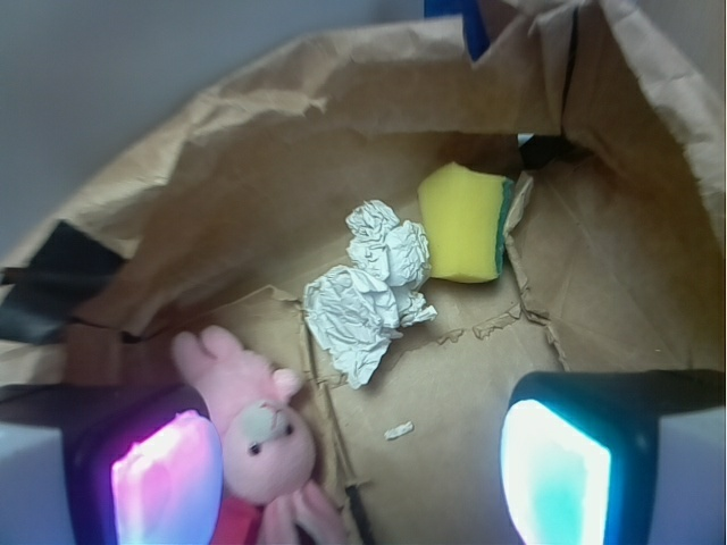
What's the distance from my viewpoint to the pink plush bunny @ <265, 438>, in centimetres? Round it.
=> The pink plush bunny @ <265, 438> sits about 14 centimetres away.
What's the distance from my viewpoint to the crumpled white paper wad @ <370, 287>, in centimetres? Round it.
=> The crumpled white paper wad @ <370, 287> sits about 14 centimetres away.
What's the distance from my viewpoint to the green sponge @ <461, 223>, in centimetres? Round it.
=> The green sponge @ <461, 223> sits about 17 centimetres away.
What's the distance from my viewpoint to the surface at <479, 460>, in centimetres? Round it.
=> The surface at <479, 460> sits about 16 centimetres away.
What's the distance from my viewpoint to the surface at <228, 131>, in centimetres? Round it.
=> The surface at <228, 131> sits about 13 centimetres away.
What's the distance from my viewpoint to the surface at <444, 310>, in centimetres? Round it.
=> The surface at <444, 310> sits about 18 centimetres away.
